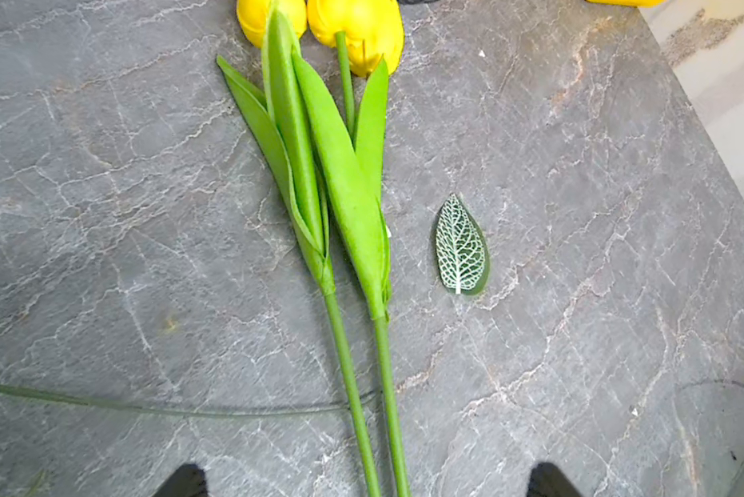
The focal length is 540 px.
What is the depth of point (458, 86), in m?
0.344
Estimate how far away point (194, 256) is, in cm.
21.4
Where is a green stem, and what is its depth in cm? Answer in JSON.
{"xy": [328, 295], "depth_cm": 23.1}
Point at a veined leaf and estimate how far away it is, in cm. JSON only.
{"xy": [462, 255], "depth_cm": 28.8}
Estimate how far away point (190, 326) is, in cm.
20.3
